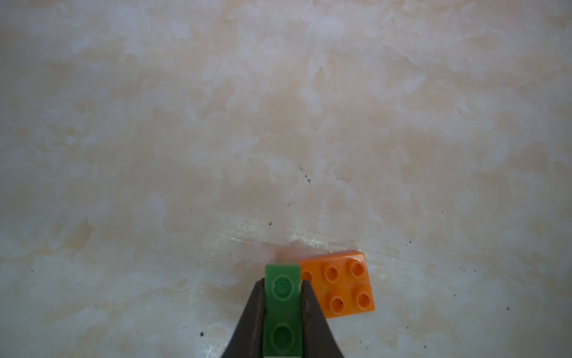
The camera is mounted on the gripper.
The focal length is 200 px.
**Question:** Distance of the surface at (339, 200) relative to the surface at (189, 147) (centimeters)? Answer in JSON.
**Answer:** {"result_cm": 11.7}

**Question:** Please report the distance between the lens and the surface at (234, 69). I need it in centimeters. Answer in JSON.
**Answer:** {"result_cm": 16.5}

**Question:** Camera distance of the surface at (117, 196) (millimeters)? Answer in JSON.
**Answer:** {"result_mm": 141}

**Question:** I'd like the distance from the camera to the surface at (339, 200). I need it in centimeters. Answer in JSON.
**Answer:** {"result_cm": 14.4}

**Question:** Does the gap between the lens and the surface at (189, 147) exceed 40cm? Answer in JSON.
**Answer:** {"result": false}

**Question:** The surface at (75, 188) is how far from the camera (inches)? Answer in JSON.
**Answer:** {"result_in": 5.6}

